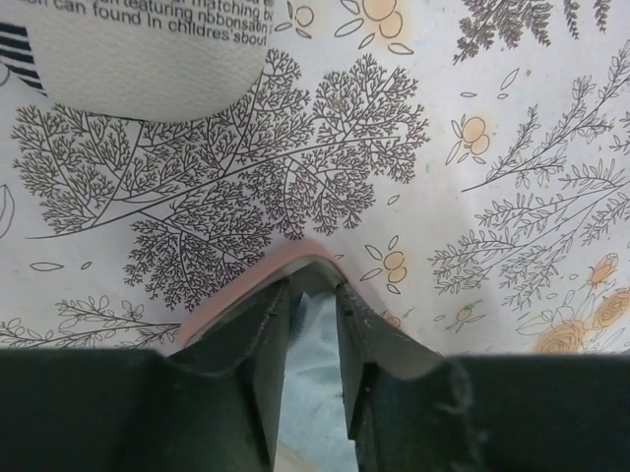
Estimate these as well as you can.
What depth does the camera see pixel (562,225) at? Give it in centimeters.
About 18.8cm.
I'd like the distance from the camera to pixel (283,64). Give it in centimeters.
Roughly 11.8cm from the viewpoint.
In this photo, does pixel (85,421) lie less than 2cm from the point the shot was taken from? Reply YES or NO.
NO
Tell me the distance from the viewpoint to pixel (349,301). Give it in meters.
Estimated at 0.117m.
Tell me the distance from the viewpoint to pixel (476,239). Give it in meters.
Somewhere near 0.174m.
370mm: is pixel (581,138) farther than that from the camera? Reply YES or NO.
NO
